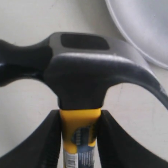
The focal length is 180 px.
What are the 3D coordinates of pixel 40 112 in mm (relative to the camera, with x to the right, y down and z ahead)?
(-48, 31, 198)

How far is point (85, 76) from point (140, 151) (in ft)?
0.121

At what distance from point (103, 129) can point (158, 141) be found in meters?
0.146

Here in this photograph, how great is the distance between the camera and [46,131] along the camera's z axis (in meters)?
0.088

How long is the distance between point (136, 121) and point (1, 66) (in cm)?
17.0

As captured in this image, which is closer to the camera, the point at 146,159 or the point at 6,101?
the point at 146,159

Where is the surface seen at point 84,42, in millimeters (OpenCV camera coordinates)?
(0, -18, 78)

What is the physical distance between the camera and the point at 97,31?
0.162 metres

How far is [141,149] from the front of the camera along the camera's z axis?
0.249ft

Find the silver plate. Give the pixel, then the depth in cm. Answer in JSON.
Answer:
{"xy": [159, 28], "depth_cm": 16.0}

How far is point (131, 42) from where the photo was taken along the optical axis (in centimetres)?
15.3

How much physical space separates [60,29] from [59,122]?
0.093 m

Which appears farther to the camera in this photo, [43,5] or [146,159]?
[43,5]

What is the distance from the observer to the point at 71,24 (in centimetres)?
16.0

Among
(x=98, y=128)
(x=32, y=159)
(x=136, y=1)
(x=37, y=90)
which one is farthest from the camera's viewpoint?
(x=37, y=90)

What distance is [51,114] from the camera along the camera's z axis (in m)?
0.107

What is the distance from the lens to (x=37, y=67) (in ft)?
0.233

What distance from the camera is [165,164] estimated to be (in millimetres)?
64
